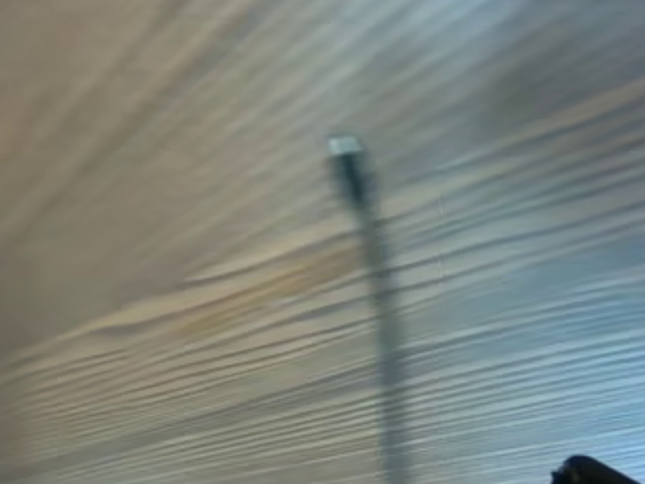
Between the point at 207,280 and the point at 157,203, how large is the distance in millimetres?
47

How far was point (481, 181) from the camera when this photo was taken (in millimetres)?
269

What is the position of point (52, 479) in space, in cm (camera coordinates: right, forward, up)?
(-18.1, 41.0, -16.0)

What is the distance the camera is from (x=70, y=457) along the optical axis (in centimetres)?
39.8

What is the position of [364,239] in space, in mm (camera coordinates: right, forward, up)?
(17, 291, 1)

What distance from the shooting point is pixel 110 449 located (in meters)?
0.384

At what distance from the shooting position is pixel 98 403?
0.375 metres

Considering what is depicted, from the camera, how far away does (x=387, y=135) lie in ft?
0.900

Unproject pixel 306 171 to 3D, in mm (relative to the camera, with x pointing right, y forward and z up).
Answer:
(-8, 290, 31)

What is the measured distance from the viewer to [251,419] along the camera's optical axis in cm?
34.2

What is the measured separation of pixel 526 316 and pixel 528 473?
0.252 feet

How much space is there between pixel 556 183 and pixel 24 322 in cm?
30.3

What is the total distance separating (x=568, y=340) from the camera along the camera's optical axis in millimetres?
278

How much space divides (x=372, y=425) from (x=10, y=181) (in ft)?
0.775

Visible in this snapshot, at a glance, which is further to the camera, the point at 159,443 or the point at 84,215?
the point at 159,443

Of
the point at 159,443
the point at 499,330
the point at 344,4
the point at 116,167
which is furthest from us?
the point at 159,443

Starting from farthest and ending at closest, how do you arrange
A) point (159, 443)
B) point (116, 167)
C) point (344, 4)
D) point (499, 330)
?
point (159, 443) > point (116, 167) > point (499, 330) > point (344, 4)

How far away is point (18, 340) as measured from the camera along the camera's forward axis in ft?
1.251

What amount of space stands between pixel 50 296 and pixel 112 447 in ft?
0.334

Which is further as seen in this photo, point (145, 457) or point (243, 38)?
point (145, 457)

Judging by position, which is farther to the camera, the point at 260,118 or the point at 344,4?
the point at 260,118

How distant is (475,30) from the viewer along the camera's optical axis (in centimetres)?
25.2

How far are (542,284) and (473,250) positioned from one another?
30mm
